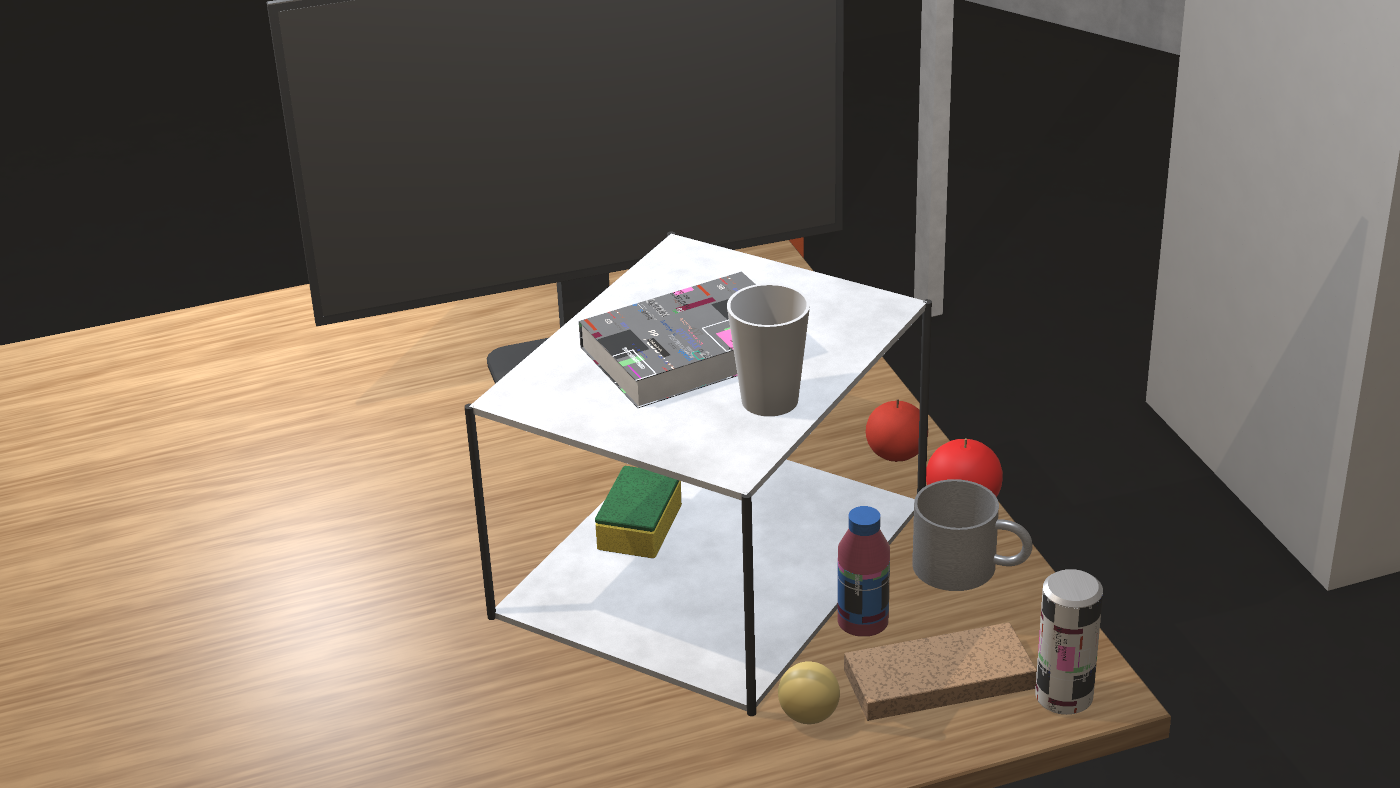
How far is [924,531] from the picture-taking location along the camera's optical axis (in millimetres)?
2141

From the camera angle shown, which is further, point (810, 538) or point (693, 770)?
point (810, 538)

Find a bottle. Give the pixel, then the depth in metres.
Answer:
(863,575), 2.067 metres

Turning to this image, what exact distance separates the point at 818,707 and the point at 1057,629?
8.87 inches

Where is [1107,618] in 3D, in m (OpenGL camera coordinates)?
(0.635, -0.350, -3.411)

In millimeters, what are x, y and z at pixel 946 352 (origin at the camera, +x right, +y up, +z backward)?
(457, 77, -4060)

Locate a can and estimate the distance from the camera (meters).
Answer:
(1068,641), 1.955 meters

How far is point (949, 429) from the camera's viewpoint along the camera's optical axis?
385.2cm

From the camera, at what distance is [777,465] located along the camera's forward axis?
1926 millimetres

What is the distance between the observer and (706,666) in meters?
2.07

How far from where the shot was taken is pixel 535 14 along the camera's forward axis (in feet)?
7.35

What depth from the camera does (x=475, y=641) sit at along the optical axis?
6.958 feet

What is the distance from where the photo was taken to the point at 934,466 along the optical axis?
7.351ft

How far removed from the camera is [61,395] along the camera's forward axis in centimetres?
250.6

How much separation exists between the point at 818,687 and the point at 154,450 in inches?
33.59

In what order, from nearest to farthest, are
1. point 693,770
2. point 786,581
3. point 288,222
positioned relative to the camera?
1. point 693,770
2. point 786,581
3. point 288,222

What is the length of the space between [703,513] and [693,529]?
0.094ft

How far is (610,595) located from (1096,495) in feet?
5.56

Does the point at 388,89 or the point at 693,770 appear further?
the point at 388,89
